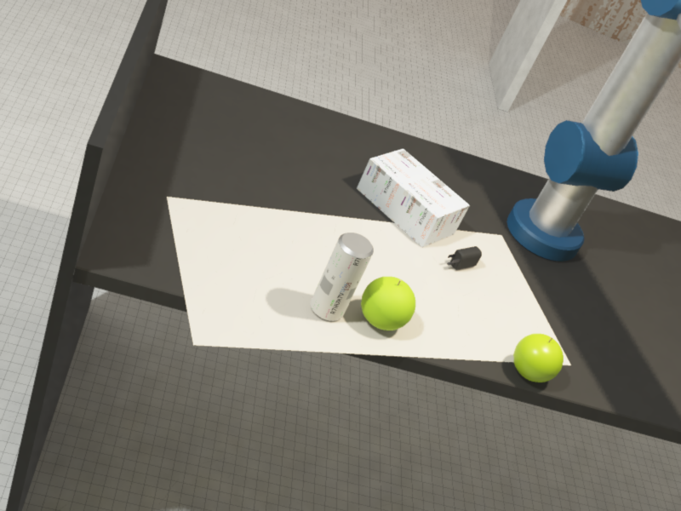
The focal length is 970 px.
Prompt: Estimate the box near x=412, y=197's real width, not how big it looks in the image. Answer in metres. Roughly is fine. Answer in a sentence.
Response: It's about 0.1 m across.

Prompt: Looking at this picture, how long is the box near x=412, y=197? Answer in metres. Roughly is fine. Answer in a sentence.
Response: I'd put the box near x=412, y=197 at 0.2 m.

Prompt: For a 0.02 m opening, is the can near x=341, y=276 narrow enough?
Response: Nope

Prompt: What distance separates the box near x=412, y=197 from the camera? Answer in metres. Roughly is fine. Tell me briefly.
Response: Estimated at 1.6 m.

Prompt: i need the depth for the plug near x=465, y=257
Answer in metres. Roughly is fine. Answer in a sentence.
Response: That's 1.6 m.

